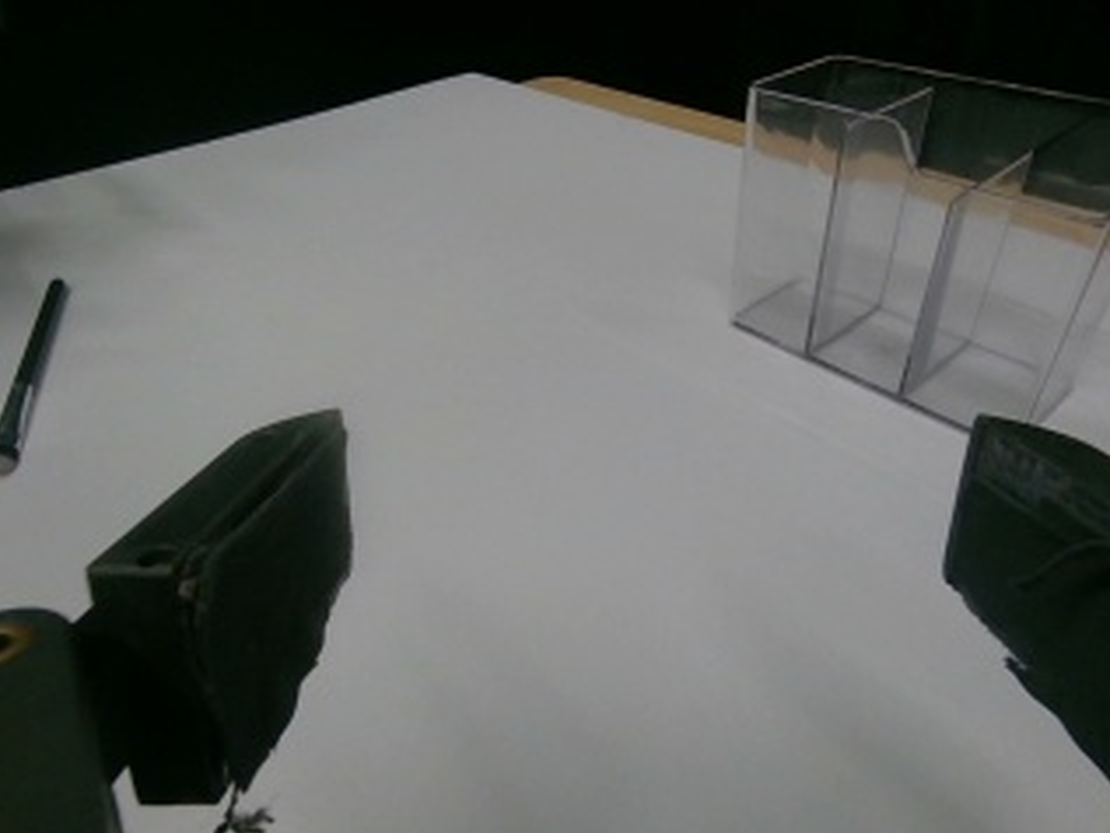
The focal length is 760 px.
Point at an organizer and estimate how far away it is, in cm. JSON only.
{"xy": [947, 194], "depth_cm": 24.5}
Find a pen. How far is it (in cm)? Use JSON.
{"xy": [5, 446], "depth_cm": 28.2}
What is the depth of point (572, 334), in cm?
33.8
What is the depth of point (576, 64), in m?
1.574
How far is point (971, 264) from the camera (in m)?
0.249
